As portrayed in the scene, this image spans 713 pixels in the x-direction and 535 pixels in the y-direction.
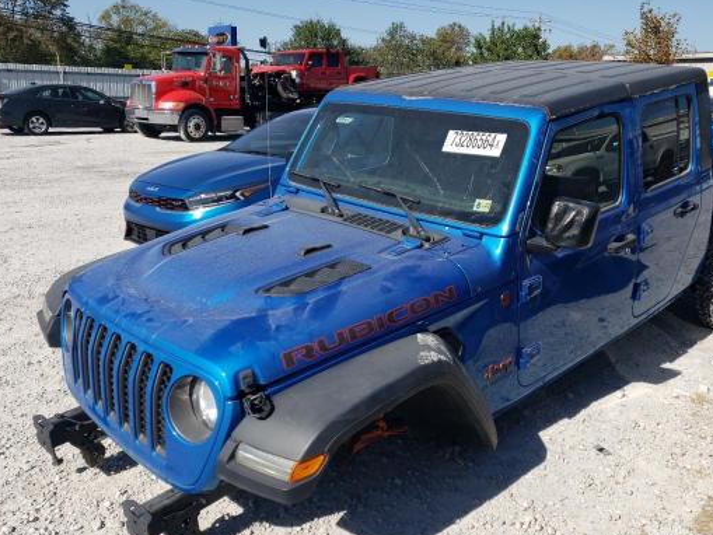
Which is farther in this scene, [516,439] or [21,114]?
[21,114]

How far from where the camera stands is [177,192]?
6512mm

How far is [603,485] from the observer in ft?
10.7

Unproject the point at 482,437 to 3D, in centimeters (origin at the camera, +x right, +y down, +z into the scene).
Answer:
(53, 71, 286)

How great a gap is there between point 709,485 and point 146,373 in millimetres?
2653

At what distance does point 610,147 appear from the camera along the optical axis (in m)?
3.59

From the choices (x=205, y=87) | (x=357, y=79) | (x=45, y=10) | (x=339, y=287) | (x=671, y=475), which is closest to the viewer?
(x=339, y=287)

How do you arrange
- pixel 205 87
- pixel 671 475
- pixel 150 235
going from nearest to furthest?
pixel 671 475
pixel 150 235
pixel 205 87

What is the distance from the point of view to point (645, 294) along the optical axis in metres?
3.97

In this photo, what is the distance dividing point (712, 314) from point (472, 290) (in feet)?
9.12

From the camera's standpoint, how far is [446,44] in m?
62.3

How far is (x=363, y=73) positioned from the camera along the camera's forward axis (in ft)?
77.4

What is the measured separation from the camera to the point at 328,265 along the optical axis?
2956 millimetres

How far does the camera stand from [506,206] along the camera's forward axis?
307cm

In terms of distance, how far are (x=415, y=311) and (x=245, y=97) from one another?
58.9 ft

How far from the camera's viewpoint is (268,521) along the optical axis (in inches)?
120

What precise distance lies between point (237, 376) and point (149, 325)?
0.51 metres

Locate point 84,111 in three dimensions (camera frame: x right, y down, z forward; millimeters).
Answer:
(-8301, -4785, 21189)

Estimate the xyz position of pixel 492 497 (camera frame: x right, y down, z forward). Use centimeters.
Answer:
(64, 108, 319)

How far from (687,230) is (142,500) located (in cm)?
348

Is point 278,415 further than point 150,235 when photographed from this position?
No

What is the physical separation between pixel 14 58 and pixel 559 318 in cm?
4593

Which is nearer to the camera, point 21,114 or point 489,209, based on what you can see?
point 489,209
